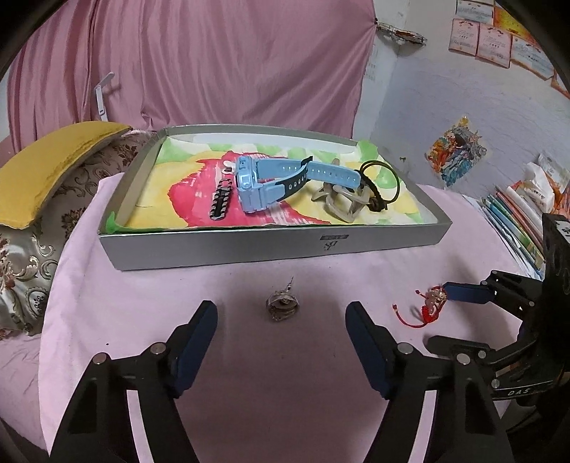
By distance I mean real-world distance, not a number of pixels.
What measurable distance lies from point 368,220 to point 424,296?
99mm

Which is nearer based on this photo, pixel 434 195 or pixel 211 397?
pixel 211 397

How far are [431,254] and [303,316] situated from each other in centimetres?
18.3

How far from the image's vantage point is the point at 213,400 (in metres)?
0.09

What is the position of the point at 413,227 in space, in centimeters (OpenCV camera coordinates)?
(12.0, -1.9, 17.4)

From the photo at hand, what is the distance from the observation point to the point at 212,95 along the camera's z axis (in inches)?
36.84

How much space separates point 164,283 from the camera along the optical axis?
0.13 m

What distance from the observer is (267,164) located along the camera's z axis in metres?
0.20

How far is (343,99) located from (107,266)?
141.7cm

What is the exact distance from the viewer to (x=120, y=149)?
536 millimetres

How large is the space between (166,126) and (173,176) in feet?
3.67

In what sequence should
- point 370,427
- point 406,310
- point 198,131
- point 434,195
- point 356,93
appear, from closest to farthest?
point 370,427
point 406,310
point 198,131
point 434,195
point 356,93

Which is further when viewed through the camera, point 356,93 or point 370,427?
point 356,93

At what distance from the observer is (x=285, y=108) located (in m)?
1.07

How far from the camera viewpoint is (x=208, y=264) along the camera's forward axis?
0.15 metres

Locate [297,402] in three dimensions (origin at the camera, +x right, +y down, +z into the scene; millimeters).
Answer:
(8, 84, 98)

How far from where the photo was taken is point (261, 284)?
14.8 cm

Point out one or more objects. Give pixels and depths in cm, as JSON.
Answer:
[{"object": "pink cloth", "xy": [321, 410], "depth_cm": 9.6}]
